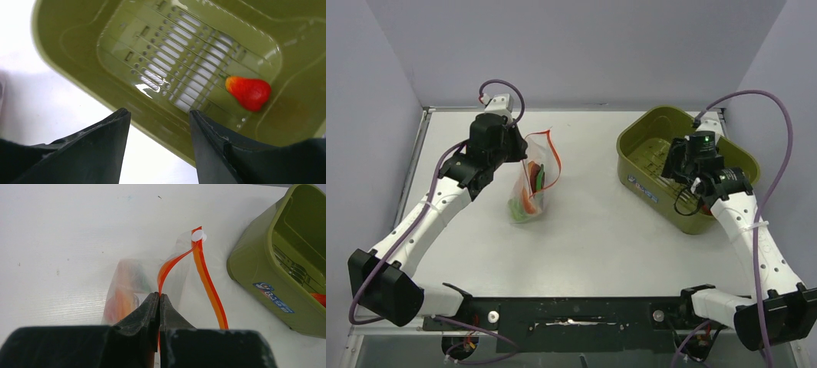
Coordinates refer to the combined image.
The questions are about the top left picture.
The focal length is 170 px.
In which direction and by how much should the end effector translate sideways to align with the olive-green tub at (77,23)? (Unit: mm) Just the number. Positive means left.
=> +146
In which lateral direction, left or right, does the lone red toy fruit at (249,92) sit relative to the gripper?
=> right
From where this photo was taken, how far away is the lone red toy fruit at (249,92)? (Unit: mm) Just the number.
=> 292
